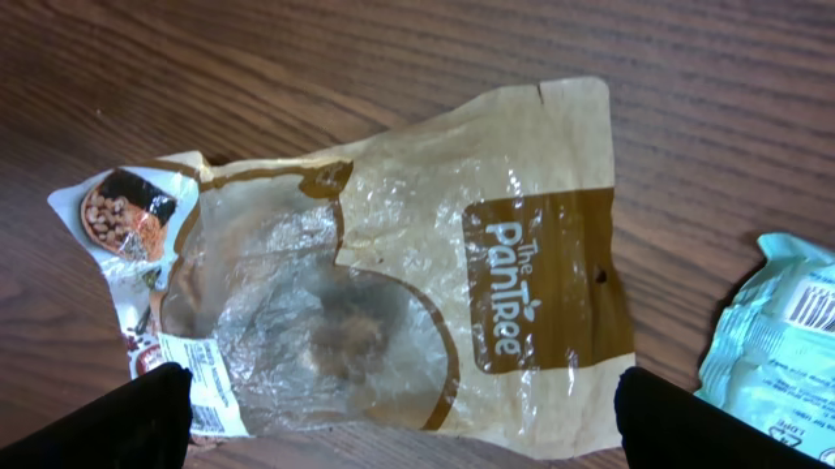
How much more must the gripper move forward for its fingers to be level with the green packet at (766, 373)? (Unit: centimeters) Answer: 4.5 cm
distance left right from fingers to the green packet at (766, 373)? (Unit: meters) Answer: 0.126 m to the right
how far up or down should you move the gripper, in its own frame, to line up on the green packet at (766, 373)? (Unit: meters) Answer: 0.037 m down
